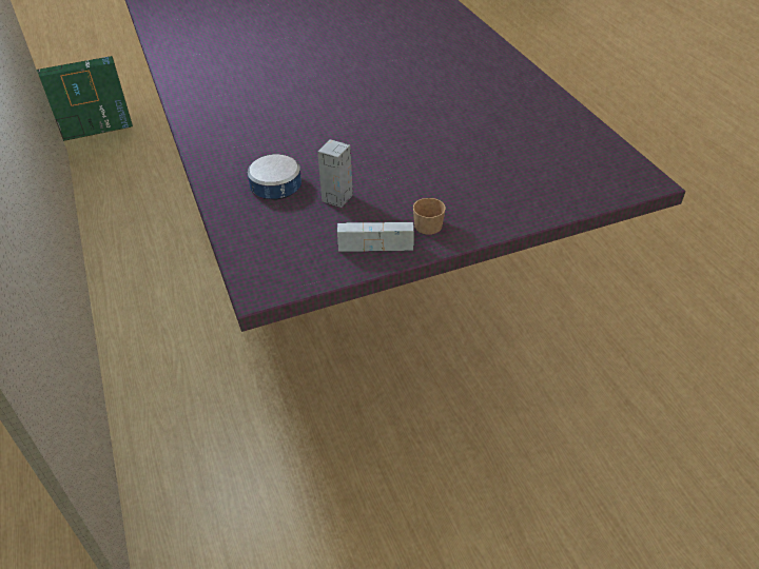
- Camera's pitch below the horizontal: 44°
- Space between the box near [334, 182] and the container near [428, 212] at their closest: 0.117m
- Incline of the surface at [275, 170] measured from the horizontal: 0°
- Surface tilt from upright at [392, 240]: 0°
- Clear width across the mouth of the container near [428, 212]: 0.046m
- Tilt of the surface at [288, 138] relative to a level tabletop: 0°
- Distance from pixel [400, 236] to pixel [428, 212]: 0.093m
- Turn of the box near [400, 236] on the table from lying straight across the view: 0°
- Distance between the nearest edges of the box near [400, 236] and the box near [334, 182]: 0.084m
